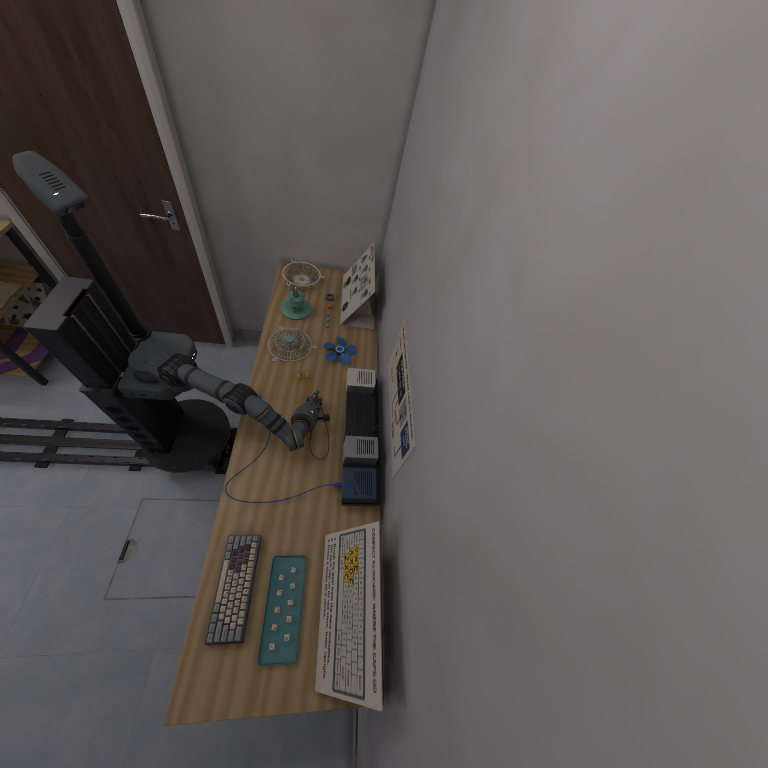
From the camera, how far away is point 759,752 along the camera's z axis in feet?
0.604

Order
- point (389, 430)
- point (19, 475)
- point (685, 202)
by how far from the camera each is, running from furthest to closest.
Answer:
point (19, 475) → point (389, 430) → point (685, 202)

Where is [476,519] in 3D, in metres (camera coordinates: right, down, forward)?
(0.153, 0.224, 0.528)

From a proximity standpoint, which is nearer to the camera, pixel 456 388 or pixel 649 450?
pixel 649 450

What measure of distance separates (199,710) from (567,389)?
125.4 centimetres

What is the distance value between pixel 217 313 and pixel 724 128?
238.6 centimetres

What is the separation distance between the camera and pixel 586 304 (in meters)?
0.339

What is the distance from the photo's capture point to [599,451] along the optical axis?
0.307m

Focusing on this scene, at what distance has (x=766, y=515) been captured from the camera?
19.0cm

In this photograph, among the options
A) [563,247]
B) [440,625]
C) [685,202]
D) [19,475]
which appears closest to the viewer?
[685,202]

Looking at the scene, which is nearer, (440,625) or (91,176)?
(440,625)

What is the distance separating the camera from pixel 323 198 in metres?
1.673

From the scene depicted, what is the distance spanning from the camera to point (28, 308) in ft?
6.698

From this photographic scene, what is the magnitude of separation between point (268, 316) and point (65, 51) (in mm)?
1122

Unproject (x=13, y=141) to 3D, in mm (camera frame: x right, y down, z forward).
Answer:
(-1562, -1022, 1346)

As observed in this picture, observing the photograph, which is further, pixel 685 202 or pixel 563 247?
pixel 563 247

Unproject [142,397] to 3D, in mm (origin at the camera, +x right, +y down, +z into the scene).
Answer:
(-969, 54, 1281)

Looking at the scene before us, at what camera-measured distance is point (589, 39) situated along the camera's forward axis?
1.208ft

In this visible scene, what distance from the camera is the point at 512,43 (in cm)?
54.9

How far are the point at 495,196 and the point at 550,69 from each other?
0.536 ft

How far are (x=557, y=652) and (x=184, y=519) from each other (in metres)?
1.981

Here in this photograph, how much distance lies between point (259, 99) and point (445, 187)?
1.079 metres

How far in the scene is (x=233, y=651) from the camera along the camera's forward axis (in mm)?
956
